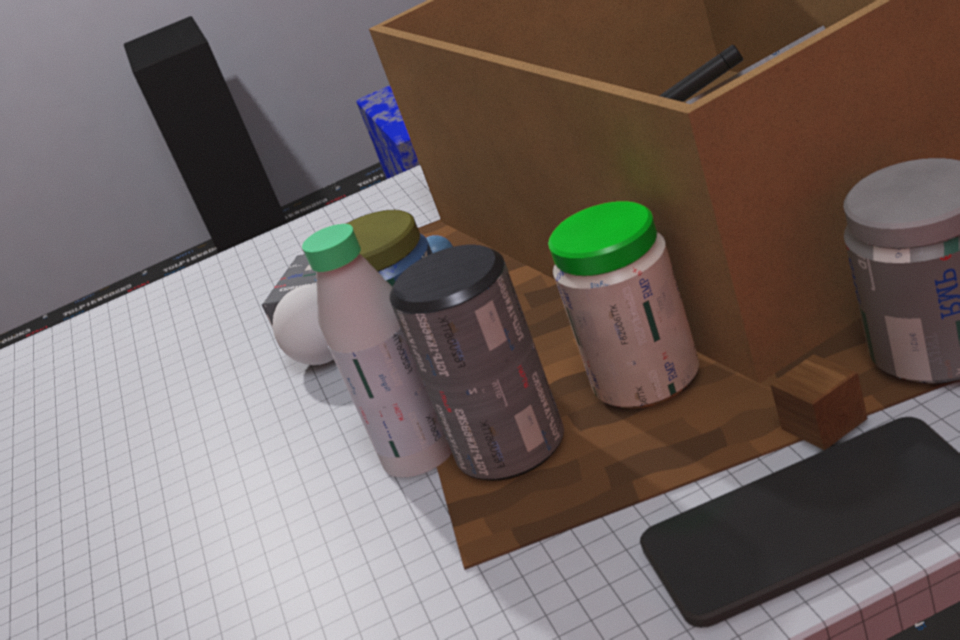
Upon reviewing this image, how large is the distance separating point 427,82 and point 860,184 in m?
0.363

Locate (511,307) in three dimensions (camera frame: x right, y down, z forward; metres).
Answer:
(0.017, -0.007, 0.707)

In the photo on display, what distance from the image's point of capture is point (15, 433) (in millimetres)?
1002

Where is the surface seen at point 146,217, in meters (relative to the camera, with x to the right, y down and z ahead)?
(-0.913, -0.281, 3.599)

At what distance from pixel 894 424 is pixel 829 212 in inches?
5.17

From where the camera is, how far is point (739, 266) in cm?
71.2

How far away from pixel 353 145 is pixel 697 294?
305.0cm

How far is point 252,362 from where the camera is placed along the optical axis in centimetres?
97.5

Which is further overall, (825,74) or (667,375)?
(667,375)

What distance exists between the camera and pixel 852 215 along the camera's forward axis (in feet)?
2.204

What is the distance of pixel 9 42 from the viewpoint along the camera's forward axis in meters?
3.316

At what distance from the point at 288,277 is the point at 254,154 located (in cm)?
218.2

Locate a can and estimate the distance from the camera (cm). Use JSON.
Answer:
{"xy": [478, 361], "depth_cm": 70.1}

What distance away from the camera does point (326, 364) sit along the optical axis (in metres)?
0.935

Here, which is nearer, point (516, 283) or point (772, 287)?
point (772, 287)

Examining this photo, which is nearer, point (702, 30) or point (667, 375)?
point (667, 375)

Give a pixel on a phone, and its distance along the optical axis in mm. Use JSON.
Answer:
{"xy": [805, 521], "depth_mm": 627}

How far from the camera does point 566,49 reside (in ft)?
3.532

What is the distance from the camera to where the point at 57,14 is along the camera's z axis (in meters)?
3.331
